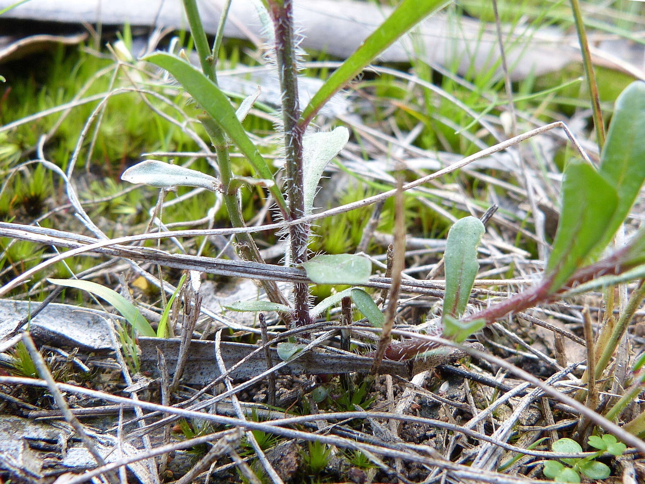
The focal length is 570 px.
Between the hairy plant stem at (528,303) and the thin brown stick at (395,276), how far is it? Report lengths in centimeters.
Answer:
About 2.8 centimetres.
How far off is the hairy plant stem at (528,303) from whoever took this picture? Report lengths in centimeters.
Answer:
About 11.5 centimetres.
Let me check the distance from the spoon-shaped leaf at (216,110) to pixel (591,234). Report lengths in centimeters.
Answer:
About 7.4 centimetres.
